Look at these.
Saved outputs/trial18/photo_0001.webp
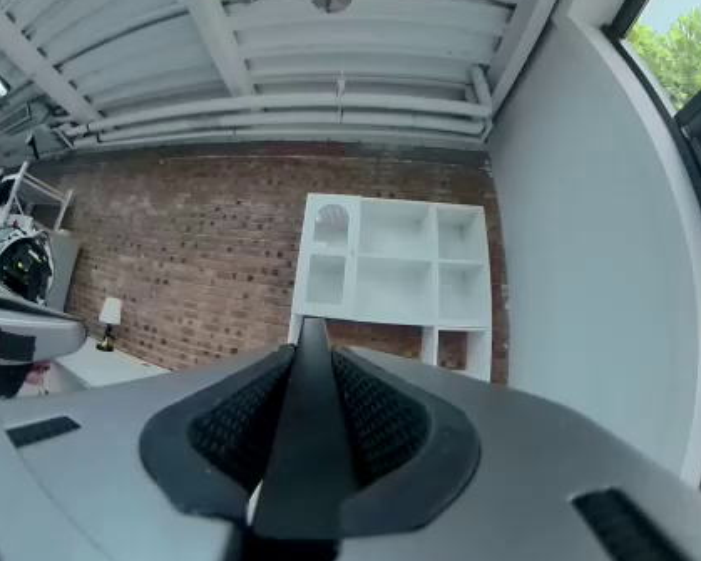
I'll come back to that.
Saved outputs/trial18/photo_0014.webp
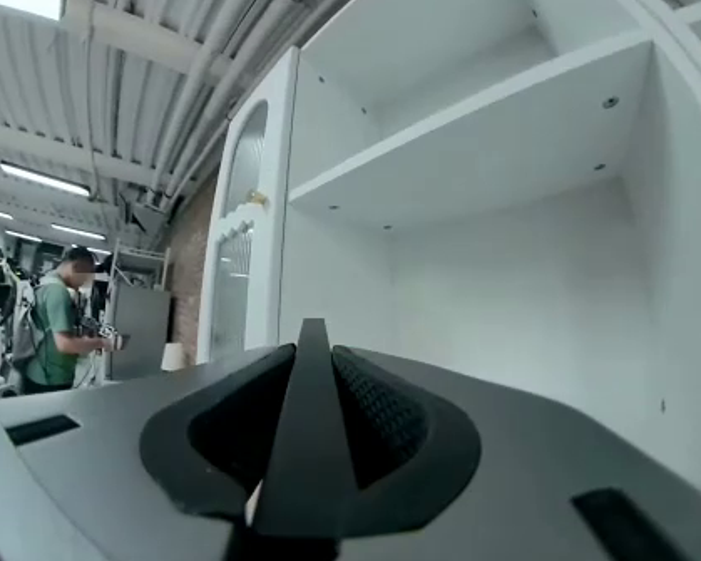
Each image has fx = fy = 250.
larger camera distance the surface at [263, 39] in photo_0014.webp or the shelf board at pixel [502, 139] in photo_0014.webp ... surface at [263, 39] in photo_0014.webp
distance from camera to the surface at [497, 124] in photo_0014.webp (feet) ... 0.6
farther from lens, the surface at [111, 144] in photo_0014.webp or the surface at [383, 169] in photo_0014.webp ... surface at [111, 144] in photo_0014.webp
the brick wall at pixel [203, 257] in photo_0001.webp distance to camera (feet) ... 5.3
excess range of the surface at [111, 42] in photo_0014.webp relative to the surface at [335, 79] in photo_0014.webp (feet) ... 0.6
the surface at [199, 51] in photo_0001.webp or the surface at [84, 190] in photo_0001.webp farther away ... surface at [84, 190] in photo_0001.webp
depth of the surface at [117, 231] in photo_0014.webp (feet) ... 9.6
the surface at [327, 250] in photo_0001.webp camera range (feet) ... 4.2
